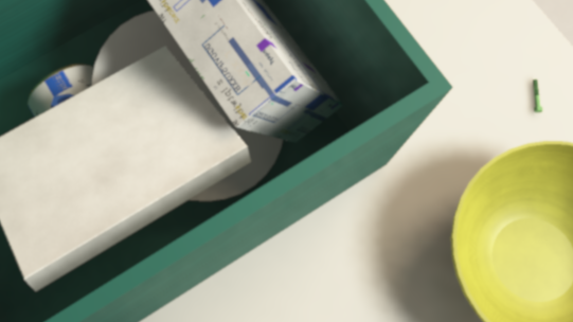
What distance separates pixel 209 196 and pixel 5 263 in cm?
21.0

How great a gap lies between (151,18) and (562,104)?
42.3cm

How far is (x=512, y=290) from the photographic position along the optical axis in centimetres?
67.7

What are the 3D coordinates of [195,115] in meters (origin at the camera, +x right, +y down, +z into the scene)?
(-0.073, -0.036, 0.550)

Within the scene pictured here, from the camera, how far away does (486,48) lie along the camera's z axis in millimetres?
743

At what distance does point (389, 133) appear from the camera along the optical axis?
1.672 feet

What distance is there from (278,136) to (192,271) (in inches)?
5.61

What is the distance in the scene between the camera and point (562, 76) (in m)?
0.740

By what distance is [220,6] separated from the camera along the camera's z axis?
53.3 centimetres

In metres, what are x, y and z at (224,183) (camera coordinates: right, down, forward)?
(-0.059, 0.021, 0.649)

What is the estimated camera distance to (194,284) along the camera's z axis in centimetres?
63.8

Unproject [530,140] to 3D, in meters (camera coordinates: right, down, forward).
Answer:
(0.241, -0.021, 0.720)

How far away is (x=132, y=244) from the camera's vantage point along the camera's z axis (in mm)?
662

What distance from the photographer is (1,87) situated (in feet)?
2.266

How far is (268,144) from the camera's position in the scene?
2.254 feet
